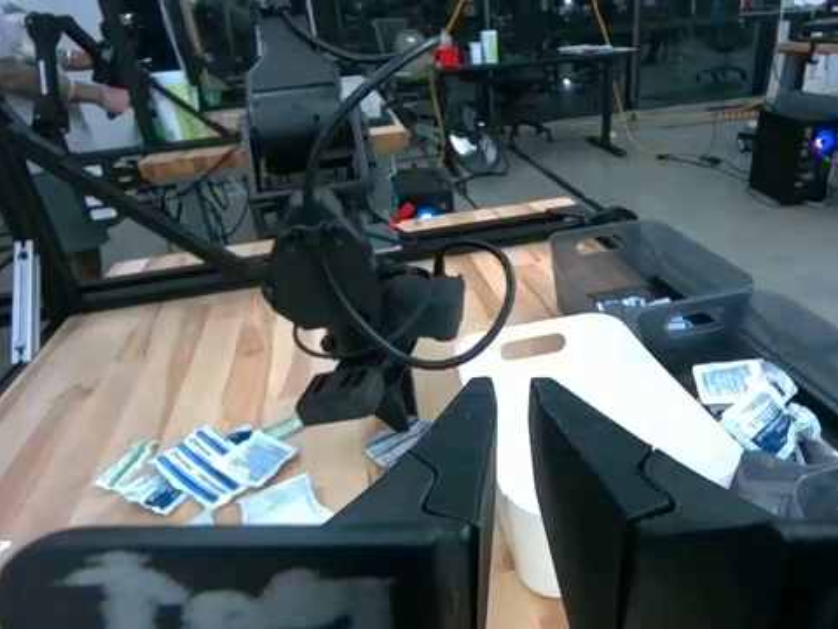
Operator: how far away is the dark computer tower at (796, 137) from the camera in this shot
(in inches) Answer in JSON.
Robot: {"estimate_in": 115.3}
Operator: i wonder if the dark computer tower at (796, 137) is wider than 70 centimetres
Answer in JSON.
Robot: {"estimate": false}
